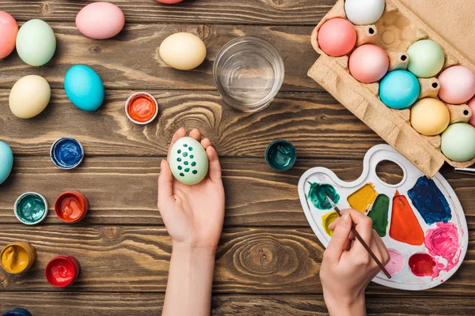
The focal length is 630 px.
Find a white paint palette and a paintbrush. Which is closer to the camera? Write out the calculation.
White paint palette: pixel (393, 217), depth: about 77.8 cm
Paintbrush: pixel (361, 240), depth: about 68.5 cm
Compare the depths: 68.5 < 77.8
Answer: paintbrush
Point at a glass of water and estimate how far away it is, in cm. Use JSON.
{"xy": [248, 73], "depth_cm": 77.6}
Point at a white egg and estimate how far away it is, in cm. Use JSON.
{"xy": [183, 50], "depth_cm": 74.2}
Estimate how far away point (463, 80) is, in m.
0.720
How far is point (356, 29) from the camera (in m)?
0.729
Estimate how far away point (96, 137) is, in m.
0.781
